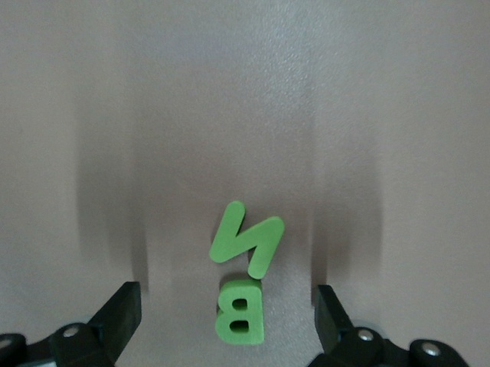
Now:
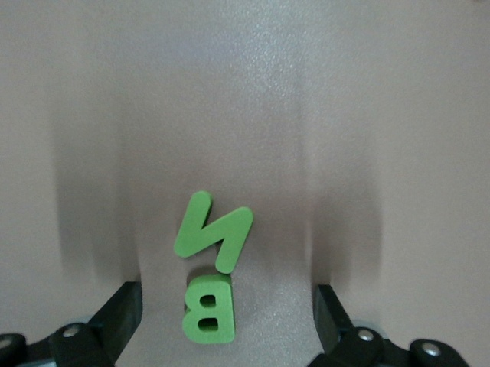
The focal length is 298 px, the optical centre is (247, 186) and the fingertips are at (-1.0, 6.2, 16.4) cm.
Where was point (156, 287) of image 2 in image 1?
[188, 288]
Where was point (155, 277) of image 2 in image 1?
[186, 278]
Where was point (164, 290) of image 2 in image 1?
[197, 292]
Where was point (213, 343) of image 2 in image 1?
[243, 344]
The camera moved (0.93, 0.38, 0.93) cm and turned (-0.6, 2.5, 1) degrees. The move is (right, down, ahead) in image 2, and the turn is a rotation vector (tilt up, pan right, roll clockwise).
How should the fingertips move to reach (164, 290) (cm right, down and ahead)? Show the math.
Same point in image 1: (197, 292)
Lens distortion: small
Corrected for the turn = (197, 292) rotated by (0.6, -2.5, -1) degrees = (186, 290)
Parallax in x = 186 - 164 = 22 px
Pixels from centre = 186 - 247 = -61 px
Depth = (focal length * move right - pixels from centre * move ahead) / parallax = (298 * 0.93 - (-61) * 0.93) / 22 = (277.14 - (-56.73)) / 22 = 333.87 / 22 = 15.2 cm
Right of the camera = (x - centre x) * depth / focal length = (164 - 247) * 15.2 / 298 = -4.2 cm
Down from the camera = (y - centre y) * depth / focal length = (290 - 186) * 15.2 / 298 = 5.3 cm
From the fingertips = (right, down, depth) - fingertips = (-4.2, 5.3, 15.2) - (-1.0, 6.2, 16.4) = (-3.2, -0.9, -1.2) cm
Would closing now pinch that exact spot? maybe
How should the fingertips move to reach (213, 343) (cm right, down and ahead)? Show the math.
Same point in image 1: (243, 344)
Lens distortion: small
Corrected for the turn = (243, 344) rotated by (0.6, -2.5, -1) degrees = (233, 340)
Parallax in x = 233 - 213 = 20 px
Pixels from centre = 233 - 247 = -14 px
Depth = (focal length * move right - pixels from centre * move ahead) / parallax = (298 * 0.93 - (-14) * 0.93) / 20 = (277.14 - (-13.02)) / 20 = 290.16 / 20 = 14.5 cm
Right of the camera = (x - centre x) * depth / focal length = (213 - 247) * 14.5 / 298 = -1.7 cm
Down from the camera = (y - centre y) * depth / focal length = (343 - 186) * 14.5 / 298 = 7.6 cm
From the fingertips = (right, down, depth) - fingertips = (-1.7, 7.6, 14.5) - (-1.0, 6.2, 16.4) = (-0.7, 1.4, -1.9) cm
Would closing now pinch that exact spot? maybe
